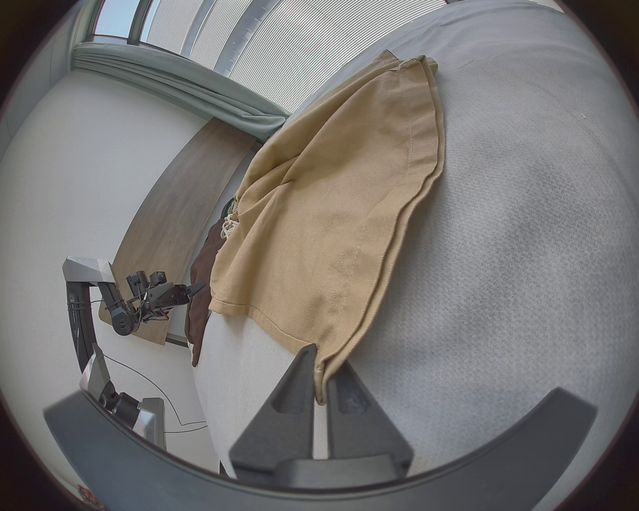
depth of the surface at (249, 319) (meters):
0.184
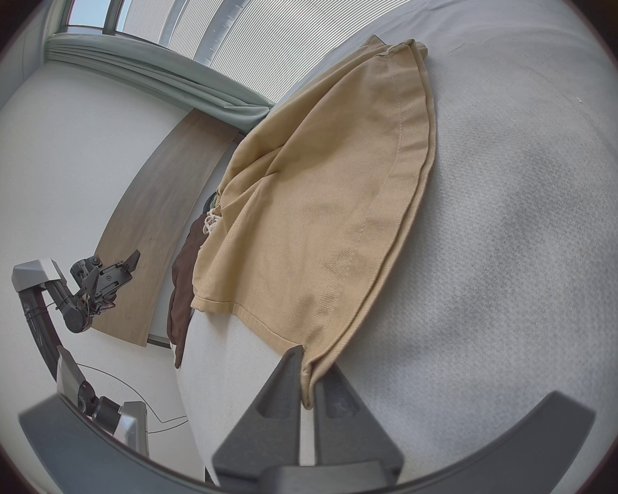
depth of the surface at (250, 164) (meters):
0.233
